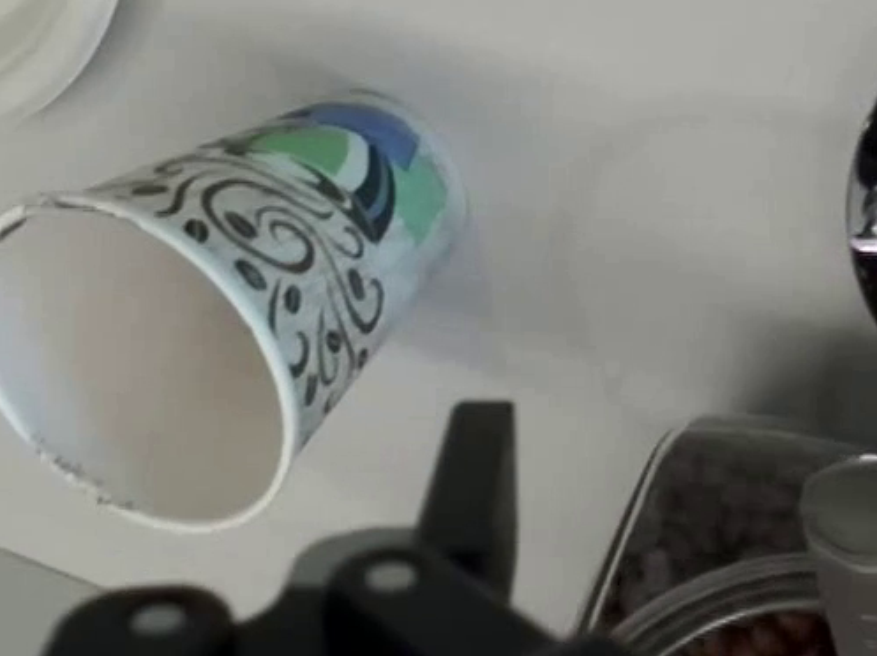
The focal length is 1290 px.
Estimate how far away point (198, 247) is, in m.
0.271
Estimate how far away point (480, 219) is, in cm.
37.5
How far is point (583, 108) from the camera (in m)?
0.347
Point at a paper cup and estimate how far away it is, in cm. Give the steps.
Pixel: (147, 358)
Edges: (55, 467), (315, 107)
Size in pixels = sqrt((315 - 55)**2 + (467 - 107)**2) = 444 px
Physical size ~ 11.2 cm
Depth = focal length * physical size / size in pixels = 1290 * 11.2 / 444 = 32.5 cm
